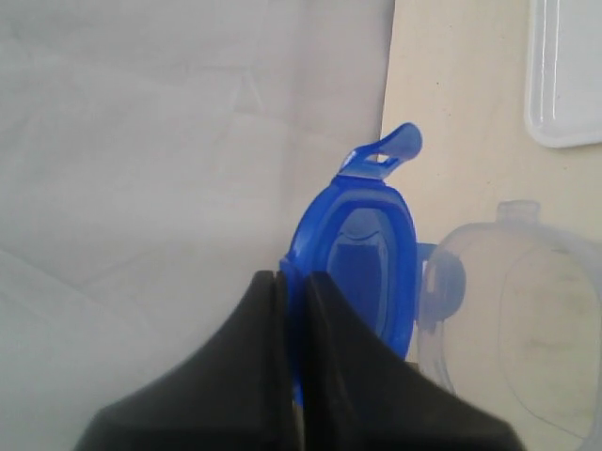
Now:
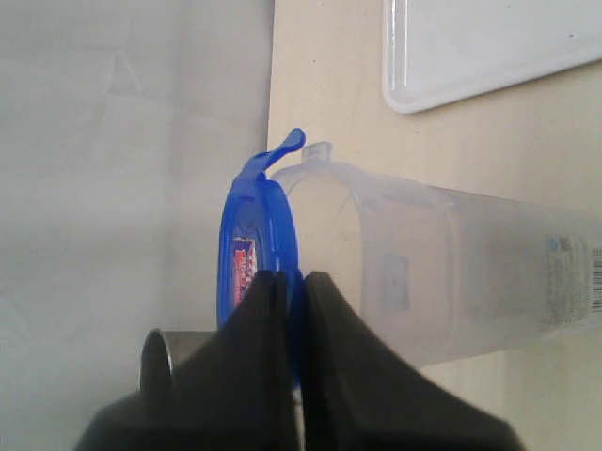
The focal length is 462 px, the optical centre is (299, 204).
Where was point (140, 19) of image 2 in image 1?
[266, 41]
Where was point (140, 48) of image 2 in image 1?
[264, 69]
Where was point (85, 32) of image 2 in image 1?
[216, 54]
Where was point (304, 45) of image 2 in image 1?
[426, 67]
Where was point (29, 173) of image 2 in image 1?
[161, 186]
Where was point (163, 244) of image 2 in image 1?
[273, 260]
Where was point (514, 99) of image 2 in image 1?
out of view
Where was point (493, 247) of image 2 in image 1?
out of view
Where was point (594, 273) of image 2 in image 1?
out of view
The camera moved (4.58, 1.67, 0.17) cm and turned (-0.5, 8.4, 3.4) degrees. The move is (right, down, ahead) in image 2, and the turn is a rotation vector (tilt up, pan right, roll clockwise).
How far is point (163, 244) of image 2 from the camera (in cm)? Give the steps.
In image 1: (273, 260)
Lens distortion: small
Corrected for the turn = (273, 260) rotated by (0.5, -8.4, -3.4) degrees = (207, 260)
Shift in x = 207 − 163 = 44 px
Pixels from centre = 207 − 299 = -92 px
Depth = (focal length × move right − pixels from centre × move ahead) ÷ shift = (462 × 4.58 − (-92) × 0.17) ÷ 44 = (2115.96 − (-15.64)) ÷ 44 = 2131.6 ÷ 44 = 48.4 cm
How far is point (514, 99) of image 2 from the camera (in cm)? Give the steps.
In image 1: out of view, so can't triangulate
Depth ≈ 27.7 cm
